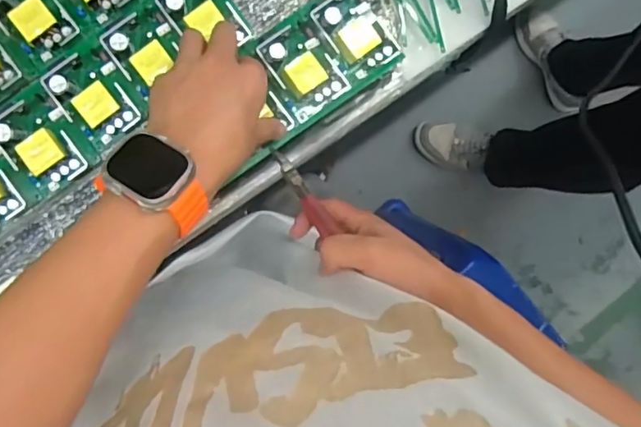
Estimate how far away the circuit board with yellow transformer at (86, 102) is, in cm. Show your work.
Endpoints: (68, 57), (127, 133)
Real span ~ 8.0 cm
Apparent span = sqrt((127 - 68)**2 + (133 - 57)**2) = 96 px
Focal length ~ 550 px
Depth = focal length * real span / apparent span = 550 * 8.0 / 96 = 45.8 cm
